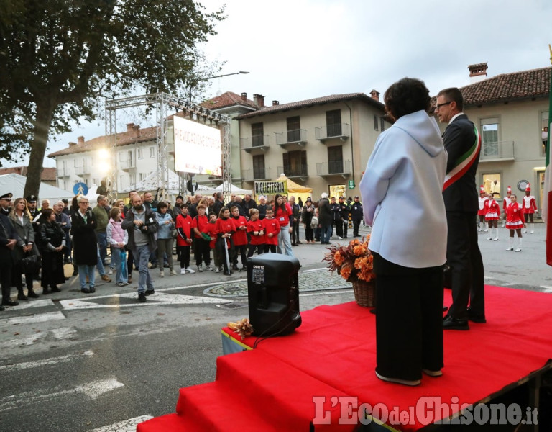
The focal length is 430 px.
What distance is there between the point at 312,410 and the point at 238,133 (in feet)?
147

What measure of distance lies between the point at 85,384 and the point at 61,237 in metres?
6.53

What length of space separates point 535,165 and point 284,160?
869 inches

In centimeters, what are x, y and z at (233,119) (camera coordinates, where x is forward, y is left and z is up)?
(4534, 447, 1028)

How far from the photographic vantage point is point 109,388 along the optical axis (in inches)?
159

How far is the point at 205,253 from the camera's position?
12.5 meters

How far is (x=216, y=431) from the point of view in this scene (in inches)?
101

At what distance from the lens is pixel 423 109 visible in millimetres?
2781

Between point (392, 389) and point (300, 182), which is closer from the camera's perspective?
point (392, 389)

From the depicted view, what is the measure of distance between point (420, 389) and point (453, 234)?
64.5 inches

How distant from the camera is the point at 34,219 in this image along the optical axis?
11188mm

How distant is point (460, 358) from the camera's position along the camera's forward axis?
3.06m

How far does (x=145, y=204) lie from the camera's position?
33.9ft

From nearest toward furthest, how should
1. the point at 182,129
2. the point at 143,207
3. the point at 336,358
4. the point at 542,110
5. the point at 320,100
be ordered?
the point at 336,358 → the point at 143,207 → the point at 182,129 → the point at 542,110 → the point at 320,100

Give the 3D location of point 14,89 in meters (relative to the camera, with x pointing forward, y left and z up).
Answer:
(15.80, 9.69, 4.68)

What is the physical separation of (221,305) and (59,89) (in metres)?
13.4

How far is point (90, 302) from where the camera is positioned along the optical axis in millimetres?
8305

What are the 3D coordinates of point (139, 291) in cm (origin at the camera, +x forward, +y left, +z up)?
(803, 257, -143)

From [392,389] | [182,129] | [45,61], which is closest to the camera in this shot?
[392,389]

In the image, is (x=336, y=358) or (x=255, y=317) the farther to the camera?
(x=255, y=317)

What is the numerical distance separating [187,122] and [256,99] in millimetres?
29830

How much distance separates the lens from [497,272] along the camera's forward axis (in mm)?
9562

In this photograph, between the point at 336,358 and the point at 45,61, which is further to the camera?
the point at 45,61
